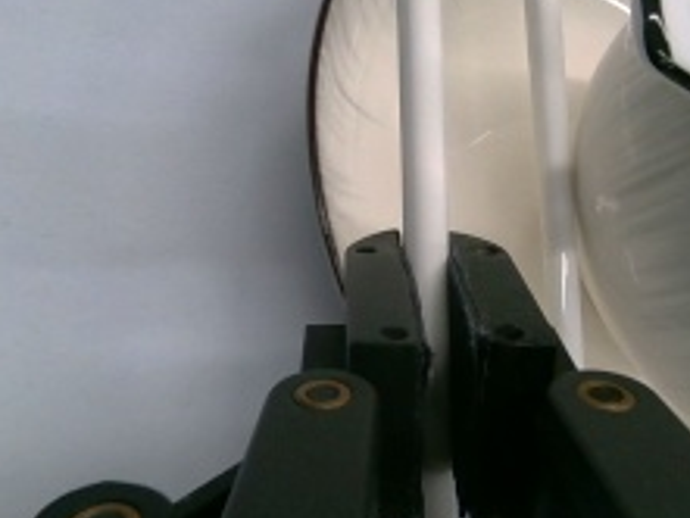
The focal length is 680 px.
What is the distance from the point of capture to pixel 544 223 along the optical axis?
0.427ft

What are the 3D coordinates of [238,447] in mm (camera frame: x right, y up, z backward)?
(-22, -39, -138)

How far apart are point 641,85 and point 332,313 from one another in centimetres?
7.7

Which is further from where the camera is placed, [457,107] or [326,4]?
[457,107]

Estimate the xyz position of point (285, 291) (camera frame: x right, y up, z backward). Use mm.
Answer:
(-13, -7, -149)

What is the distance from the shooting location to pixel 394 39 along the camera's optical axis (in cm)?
16.1

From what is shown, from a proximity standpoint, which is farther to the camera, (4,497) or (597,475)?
(4,497)

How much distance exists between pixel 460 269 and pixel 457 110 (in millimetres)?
85

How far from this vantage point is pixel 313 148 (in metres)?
0.12

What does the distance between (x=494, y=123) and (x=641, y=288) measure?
2.71 inches

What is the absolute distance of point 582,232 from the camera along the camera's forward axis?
5.23 inches

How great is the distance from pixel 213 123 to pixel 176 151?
1.1cm

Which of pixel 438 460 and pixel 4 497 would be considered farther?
pixel 4 497

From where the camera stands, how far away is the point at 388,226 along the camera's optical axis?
0.503 ft

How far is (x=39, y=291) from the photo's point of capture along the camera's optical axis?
0.13m

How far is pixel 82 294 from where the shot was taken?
0.13 metres

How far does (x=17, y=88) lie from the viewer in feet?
0.46

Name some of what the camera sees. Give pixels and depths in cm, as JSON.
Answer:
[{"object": "outer chopstick", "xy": [419, 126], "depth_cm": 10.4}]
